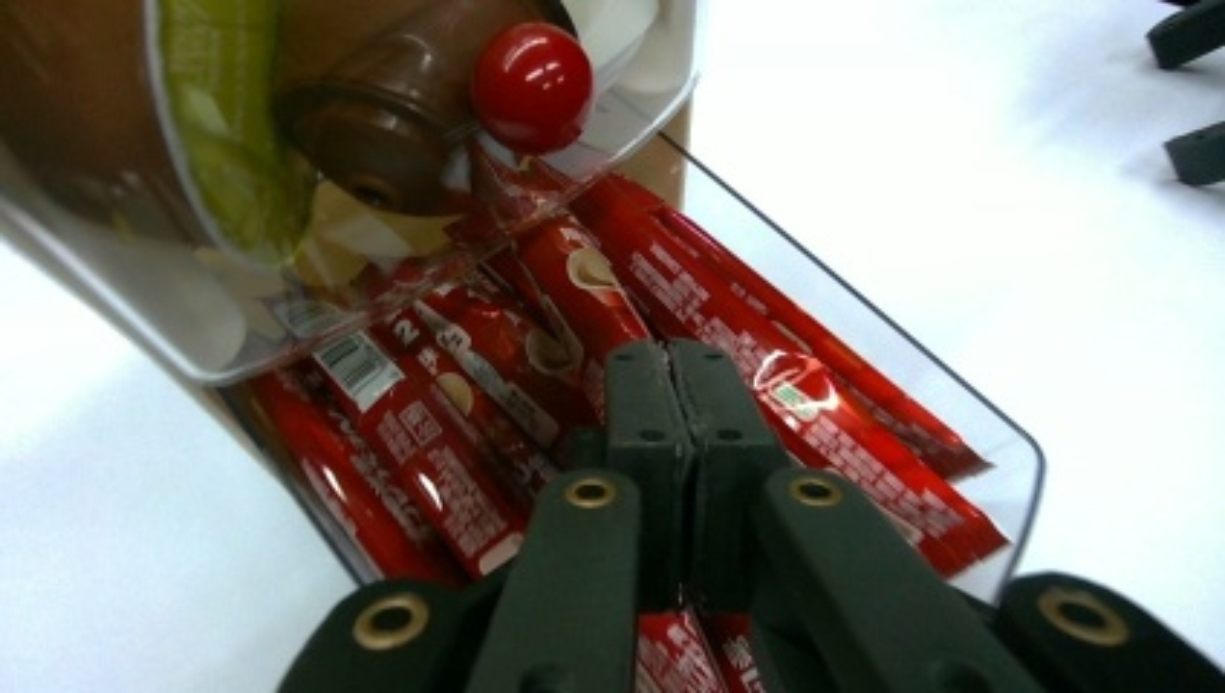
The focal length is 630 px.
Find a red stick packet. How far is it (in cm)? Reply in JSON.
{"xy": [371, 509], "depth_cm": 12.1}
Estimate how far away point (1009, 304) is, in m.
0.23
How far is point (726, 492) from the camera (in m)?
0.08
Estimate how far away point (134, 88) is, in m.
0.07
